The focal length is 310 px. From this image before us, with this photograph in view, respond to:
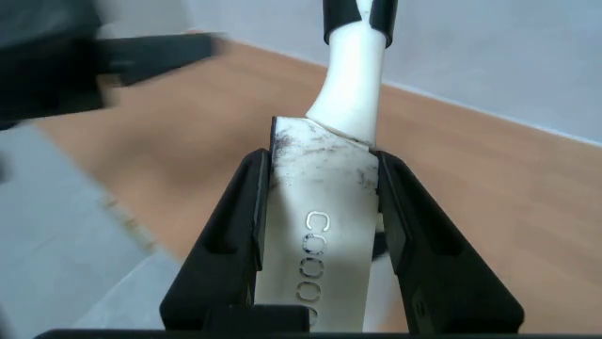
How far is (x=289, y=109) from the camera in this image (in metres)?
0.699

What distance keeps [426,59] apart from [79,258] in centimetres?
126.5

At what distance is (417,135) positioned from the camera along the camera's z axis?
595 mm

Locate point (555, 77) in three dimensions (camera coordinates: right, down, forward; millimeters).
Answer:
(423, -150, 502)

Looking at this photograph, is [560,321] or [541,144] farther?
[541,144]

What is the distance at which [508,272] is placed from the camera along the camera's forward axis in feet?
1.290

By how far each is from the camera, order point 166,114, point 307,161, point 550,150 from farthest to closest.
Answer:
point 166,114
point 550,150
point 307,161

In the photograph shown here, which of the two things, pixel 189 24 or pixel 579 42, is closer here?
pixel 579 42

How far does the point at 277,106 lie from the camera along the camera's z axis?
28.11 inches

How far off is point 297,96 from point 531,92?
18.24 inches

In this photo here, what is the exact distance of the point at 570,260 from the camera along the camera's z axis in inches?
15.61

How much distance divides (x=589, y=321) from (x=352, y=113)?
0.421m

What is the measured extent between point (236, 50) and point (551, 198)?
877 millimetres

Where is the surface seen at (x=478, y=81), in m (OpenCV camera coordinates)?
(0.343, -0.167, 0.585)

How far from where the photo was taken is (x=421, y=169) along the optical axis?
532mm

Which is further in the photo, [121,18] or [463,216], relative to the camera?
[121,18]

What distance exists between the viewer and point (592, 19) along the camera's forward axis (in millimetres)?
433

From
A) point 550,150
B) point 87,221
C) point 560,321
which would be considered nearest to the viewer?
point 560,321

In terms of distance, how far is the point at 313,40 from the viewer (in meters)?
0.792

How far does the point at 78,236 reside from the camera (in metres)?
1.049

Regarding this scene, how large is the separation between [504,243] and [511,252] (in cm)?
1.5

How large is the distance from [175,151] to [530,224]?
25.13 inches

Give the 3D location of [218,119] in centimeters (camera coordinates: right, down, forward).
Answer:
(-18.7, -11.3, 70.6)
